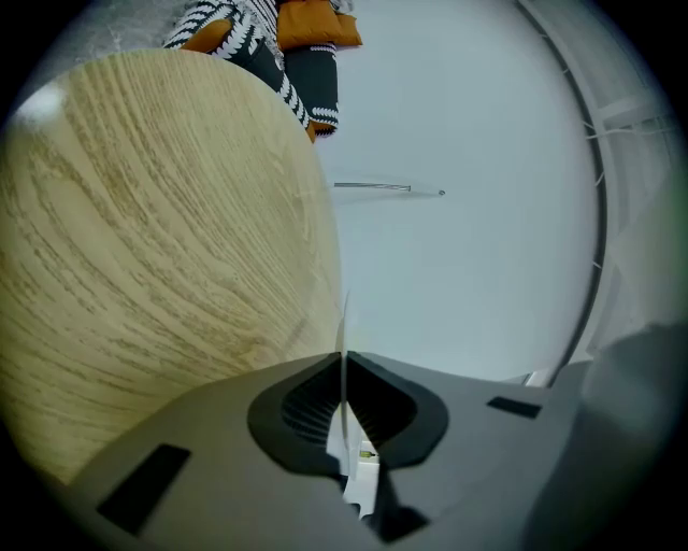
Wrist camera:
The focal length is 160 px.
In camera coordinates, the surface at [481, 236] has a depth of 64cm.
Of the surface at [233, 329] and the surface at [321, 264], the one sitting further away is the surface at [321, 264].
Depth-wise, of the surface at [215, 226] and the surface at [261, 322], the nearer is the surface at [215, 226].
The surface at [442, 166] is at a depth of 59cm.
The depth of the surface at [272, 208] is 14cm.
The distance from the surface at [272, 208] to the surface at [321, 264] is 17cm.
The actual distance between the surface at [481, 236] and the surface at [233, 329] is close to 95cm.
